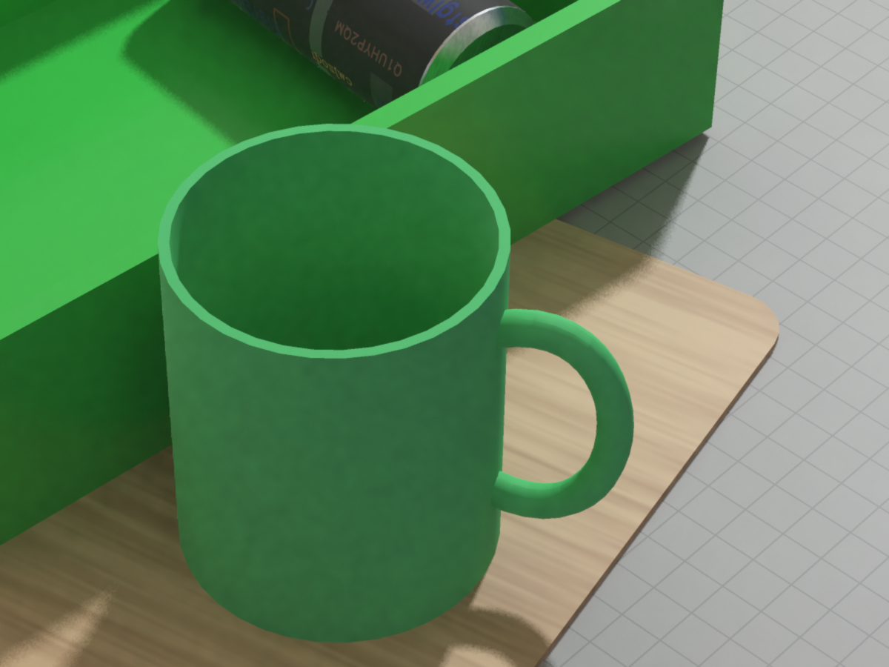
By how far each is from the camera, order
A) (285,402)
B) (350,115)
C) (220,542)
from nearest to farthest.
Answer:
(285,402), (220,542), (350,115)

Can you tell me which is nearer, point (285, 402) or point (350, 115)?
point (285, 402)

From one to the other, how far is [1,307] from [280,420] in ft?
0.583

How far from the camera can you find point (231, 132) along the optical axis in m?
0.968

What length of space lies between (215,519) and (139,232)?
0.159 meters

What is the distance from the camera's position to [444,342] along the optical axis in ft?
2.464

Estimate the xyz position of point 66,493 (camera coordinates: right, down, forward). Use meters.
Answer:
(-0.108, 0.045, 0.848)

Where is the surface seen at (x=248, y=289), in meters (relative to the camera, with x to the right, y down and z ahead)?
(-0.055, -0.012, 0.834)

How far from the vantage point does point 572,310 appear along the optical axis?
2.996ft

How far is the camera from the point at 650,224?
946 mm

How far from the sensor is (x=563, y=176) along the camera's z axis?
3.064 ft

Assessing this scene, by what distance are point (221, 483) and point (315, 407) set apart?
0.160ft

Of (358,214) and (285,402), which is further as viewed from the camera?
(358,214)

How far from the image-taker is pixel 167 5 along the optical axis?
1.017 m

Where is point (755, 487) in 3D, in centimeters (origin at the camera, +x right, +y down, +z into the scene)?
(9.0, 4.5, 86.3)

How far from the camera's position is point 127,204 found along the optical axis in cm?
94.2

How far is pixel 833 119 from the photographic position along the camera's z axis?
0.986m

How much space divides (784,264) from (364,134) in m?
0.184

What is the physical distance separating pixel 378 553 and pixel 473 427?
1.70 inches

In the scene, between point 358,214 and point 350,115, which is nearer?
point 358,214

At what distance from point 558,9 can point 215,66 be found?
0.116 m

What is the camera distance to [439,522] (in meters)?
0.796

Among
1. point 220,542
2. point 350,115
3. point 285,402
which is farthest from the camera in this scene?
point 350,115
